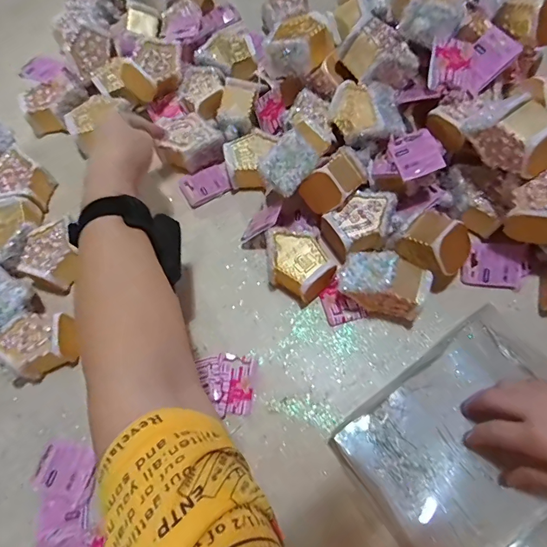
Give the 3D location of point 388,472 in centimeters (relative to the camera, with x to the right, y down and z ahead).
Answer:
(11.0, 19.2, 39.2)

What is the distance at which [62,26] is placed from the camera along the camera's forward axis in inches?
23.87

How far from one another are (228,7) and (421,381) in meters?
0.626

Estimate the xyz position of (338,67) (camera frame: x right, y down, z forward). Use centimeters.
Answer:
(7.7, -24.2, 48.0)

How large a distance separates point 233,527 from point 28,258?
0.398 meters

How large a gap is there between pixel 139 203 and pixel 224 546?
0.870 ft

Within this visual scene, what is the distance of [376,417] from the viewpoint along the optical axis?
412 mm

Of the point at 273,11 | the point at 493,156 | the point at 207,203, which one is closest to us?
the point at 493,156

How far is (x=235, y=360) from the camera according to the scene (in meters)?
0.438

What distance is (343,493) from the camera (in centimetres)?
39.3

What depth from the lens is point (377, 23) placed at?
45.9cm

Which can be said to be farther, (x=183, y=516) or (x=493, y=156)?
(x=493, y=156)

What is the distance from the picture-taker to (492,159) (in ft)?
1.374

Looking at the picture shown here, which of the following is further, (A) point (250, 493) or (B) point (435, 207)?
(B) point (435, 207)

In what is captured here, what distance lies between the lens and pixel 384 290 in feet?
1.289

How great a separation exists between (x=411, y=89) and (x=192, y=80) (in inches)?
11.06

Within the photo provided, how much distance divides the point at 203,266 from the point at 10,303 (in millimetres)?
209

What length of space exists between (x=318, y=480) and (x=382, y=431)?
0.079 meters

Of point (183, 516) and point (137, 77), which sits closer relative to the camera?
point (183, 516)

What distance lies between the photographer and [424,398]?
41.6cm

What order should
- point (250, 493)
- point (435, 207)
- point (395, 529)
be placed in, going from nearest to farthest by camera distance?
point (250, 493) < point (395, 529) < point (435, 207)

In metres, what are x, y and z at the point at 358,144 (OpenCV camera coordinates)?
(0.097, -0.148, 0.467)

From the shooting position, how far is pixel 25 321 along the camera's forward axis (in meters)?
0.433
